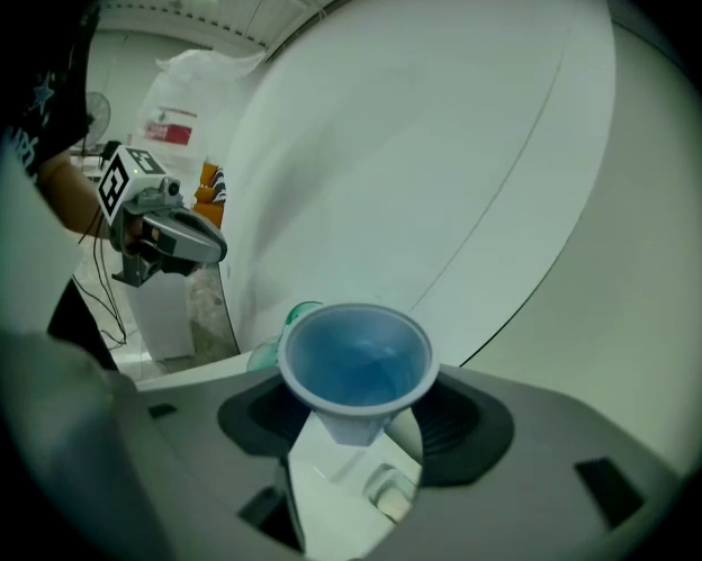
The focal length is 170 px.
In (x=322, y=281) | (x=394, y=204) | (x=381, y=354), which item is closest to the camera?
(x=381, y=354)

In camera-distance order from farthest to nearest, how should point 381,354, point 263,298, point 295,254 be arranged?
point 263,298 > point 295,254 > point 381,354

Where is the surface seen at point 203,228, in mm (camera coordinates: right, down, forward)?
(-193, -66, 177)

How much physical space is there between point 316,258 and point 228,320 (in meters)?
1.09

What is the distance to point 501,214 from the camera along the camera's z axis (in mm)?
142

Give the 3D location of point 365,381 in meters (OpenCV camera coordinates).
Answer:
(0.009, 0.071, 0.108)

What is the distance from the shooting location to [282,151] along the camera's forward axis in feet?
1.59

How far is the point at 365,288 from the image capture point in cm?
27.5

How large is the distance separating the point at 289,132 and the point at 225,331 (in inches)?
46.54

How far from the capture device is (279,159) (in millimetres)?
500

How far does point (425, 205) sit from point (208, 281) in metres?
1.61

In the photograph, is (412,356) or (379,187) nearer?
(412,356)

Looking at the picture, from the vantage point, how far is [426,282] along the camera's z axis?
20.8cm

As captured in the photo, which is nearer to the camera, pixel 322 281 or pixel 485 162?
pixel 485 162

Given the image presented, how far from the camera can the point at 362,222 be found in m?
0.27

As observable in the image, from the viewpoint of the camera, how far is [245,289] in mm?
721

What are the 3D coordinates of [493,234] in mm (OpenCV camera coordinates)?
(158, -51, 151)

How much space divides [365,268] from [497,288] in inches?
7.38

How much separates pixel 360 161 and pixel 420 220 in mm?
168

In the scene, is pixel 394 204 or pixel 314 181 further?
pixel 314 181

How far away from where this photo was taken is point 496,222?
0.15 meters

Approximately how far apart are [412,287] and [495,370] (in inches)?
9.55

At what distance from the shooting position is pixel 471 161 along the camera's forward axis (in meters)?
0.16
